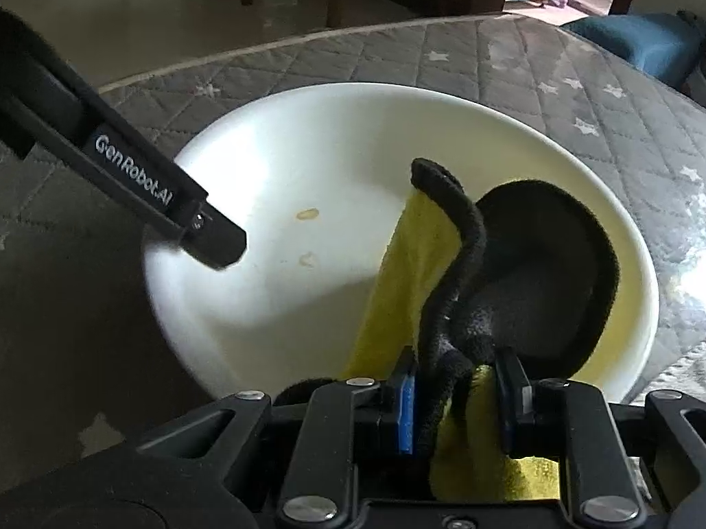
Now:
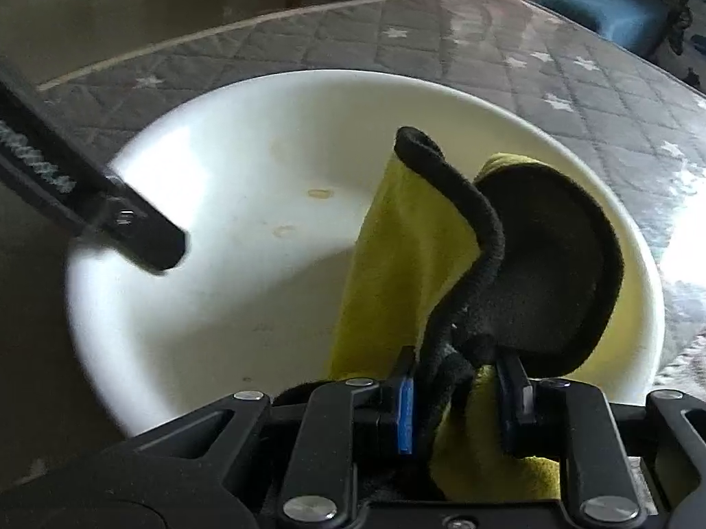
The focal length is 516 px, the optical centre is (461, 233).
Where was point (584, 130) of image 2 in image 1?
[608, 154]
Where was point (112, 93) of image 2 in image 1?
[173, 98]
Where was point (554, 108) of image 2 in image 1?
[581, 131]
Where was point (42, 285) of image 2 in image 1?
[109, 265]
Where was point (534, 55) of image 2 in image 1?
[566, 82]
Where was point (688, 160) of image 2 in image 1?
out of view
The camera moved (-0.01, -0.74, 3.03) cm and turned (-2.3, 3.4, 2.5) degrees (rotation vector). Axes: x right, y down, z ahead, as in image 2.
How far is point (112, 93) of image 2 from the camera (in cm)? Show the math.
Same point in image 1: (173, 98)
Lens distortion: too large to triangulate
Estimated depth ≈ 27.4 cm
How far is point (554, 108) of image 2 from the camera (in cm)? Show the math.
Same point in image 1: (581, 131)
Lens distortion: small
Corrected for the turn = (581, 131) rotated by (2.3, -3.4, -2.5) degrees = (545, 106)
Disparity in x = 545 - 554 = -9 px, too small to triangulate
Estimated depth ≈ 38.6 cm
